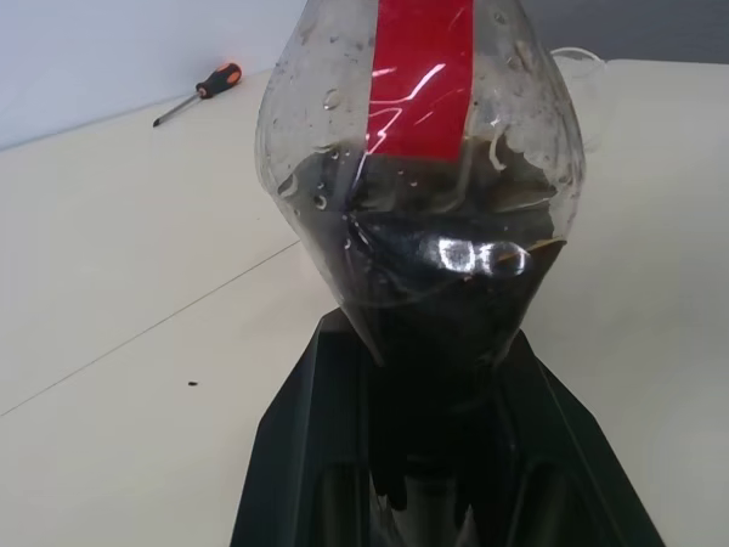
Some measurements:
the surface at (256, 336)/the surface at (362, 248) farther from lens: surface at (256, 336)
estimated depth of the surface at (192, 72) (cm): 58
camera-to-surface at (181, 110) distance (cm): 54
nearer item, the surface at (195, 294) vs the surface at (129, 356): surface at (129, 356)
